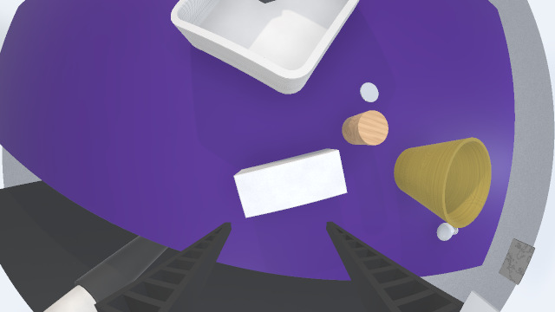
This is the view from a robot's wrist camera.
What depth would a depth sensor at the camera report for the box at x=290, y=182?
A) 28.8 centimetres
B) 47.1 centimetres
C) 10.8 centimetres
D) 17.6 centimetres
D)

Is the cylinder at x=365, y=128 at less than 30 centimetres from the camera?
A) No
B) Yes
B)

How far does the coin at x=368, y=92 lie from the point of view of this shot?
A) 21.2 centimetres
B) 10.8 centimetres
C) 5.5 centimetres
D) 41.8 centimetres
A)

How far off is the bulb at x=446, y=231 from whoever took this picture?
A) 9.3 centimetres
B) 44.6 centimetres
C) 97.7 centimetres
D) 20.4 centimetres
D)

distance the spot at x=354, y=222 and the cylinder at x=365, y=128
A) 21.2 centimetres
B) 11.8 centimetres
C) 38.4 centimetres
B)

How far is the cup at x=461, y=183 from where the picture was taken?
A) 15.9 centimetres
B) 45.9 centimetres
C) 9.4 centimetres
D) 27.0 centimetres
A)

